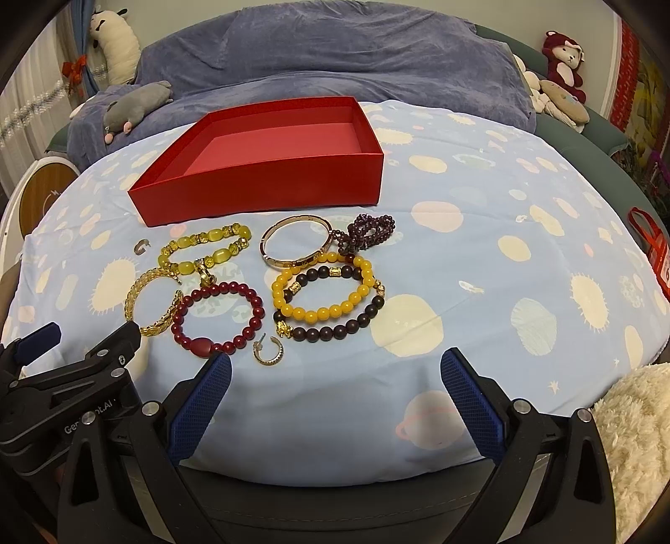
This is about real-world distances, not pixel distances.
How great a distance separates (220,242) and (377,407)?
0.571 ft

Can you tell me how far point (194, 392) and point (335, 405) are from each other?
76 millimetres

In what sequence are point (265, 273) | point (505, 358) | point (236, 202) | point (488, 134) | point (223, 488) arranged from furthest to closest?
point (488, 134) → point (236, 202) → point (265, 273) → point (505, 358) → point (223, 488)

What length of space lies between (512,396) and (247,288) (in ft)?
0.609

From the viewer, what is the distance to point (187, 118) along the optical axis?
743 millimetres

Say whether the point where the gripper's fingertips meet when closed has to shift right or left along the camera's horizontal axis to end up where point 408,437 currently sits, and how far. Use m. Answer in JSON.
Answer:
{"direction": "right", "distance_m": 0.036}

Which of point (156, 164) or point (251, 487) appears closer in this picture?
point (251, 487)

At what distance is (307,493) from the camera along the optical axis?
0.102m

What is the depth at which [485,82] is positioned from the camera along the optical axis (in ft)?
2.695

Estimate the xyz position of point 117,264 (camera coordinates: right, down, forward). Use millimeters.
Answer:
(-219, -17, 191)

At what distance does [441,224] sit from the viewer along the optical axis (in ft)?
0.687

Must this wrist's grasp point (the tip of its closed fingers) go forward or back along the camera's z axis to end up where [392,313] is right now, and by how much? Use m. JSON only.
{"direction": "forward", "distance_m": 0.030}

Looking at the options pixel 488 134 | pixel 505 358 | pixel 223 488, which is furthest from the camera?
pixel 488 134

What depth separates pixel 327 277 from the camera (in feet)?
0.581

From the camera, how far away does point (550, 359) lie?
0.426 feet

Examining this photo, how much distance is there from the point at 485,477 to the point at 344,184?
23.1 cm

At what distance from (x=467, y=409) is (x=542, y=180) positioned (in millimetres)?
396

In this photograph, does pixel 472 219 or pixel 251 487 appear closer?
pixel 251 487

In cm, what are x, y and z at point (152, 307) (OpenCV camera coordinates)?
(-14.1, 2.0, 16.2)

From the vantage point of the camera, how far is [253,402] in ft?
0.414

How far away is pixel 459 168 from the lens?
0.903 feet

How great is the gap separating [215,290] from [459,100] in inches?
43.56

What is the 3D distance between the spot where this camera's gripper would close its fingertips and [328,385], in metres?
0.021

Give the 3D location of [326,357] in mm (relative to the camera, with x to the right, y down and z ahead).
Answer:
(-6, 43, 143)

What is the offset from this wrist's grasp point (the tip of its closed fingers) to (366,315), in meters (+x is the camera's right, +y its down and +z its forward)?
(0.017, -0.016, 0.025)

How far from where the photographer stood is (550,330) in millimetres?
143

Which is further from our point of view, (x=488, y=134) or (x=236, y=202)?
(x=488, y=134)
